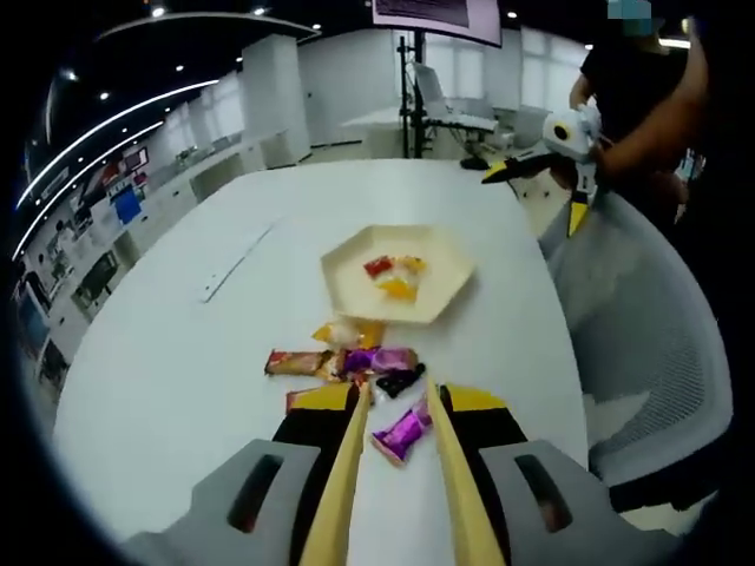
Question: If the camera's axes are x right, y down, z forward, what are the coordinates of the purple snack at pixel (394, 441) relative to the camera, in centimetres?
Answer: (-0.1, 14.3, 18.7)

